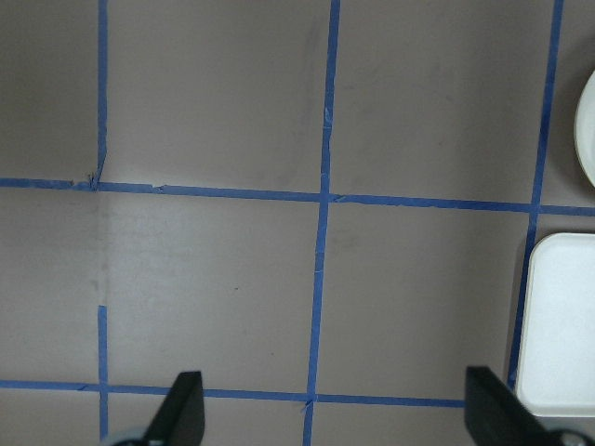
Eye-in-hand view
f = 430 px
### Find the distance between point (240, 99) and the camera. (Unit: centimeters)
46.7

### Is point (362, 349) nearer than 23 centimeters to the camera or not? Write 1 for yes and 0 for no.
0

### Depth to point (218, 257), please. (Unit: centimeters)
49.2

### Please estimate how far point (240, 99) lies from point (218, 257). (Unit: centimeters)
17.7

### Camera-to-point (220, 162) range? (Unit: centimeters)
47.7

